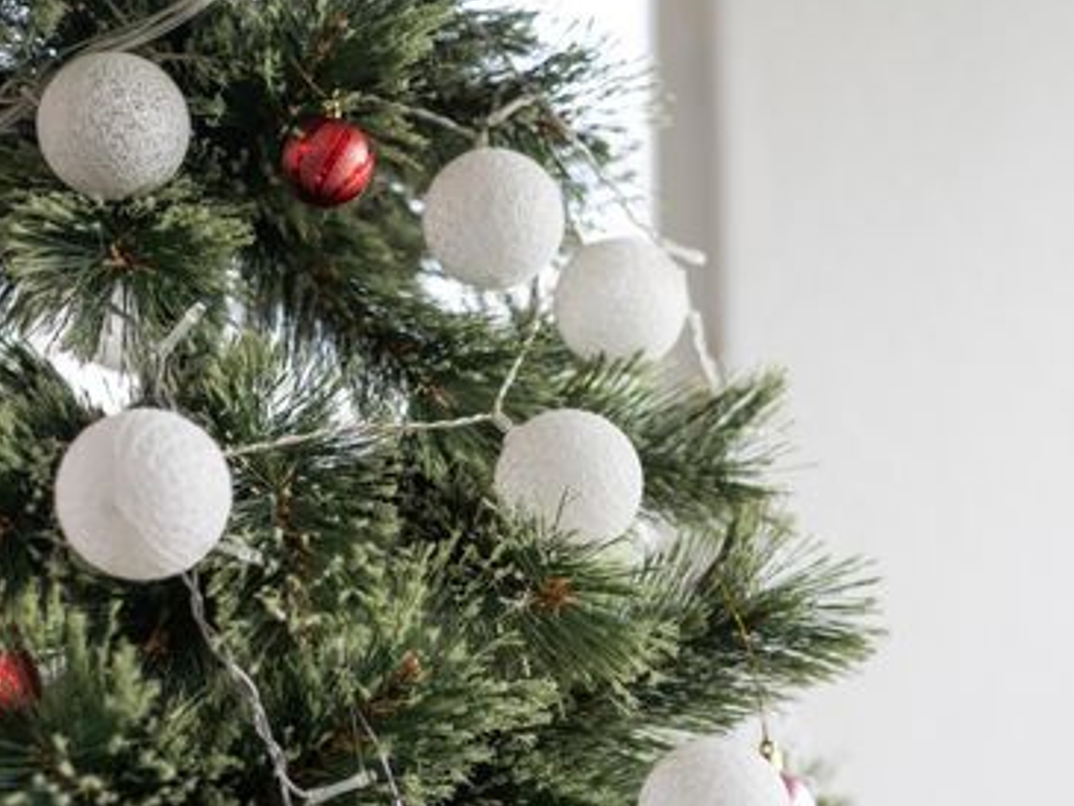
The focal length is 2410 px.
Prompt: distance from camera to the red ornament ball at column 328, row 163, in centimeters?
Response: 101.8 cm

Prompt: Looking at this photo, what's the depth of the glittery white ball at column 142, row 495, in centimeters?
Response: 86.7 cm

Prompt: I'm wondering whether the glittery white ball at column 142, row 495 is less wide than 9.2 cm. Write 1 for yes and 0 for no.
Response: 1

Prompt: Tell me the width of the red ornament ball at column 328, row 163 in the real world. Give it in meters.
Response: 0.039 m

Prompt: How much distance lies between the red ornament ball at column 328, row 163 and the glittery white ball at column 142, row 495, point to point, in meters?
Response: 0.210 m

